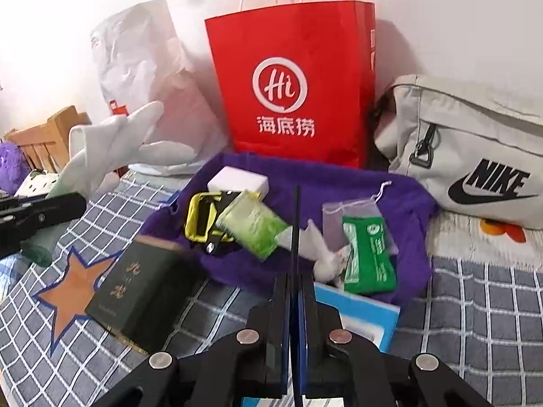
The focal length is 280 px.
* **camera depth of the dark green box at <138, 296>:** 23.6 cm.
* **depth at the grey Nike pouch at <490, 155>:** 29.1 cm.
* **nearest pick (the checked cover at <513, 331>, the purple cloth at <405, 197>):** The checked cover.
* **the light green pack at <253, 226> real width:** 7.5 cm.
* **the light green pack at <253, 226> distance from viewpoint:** 32.1 cm.
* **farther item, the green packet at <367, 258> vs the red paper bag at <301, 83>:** The red paper bag.
